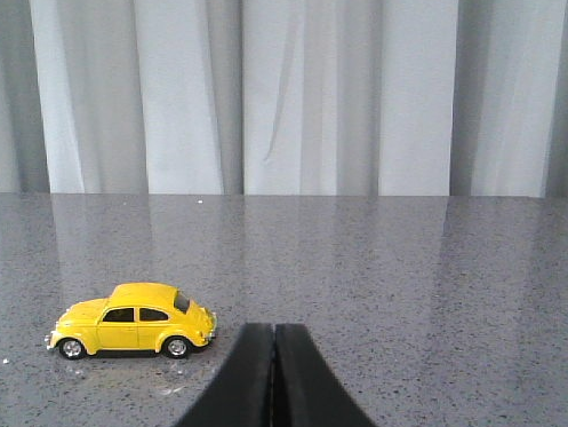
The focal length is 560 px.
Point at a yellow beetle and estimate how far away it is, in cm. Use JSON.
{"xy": [145, 316], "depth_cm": 36.6}
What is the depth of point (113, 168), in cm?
77.0
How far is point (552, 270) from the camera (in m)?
0.52
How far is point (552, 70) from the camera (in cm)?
69.9
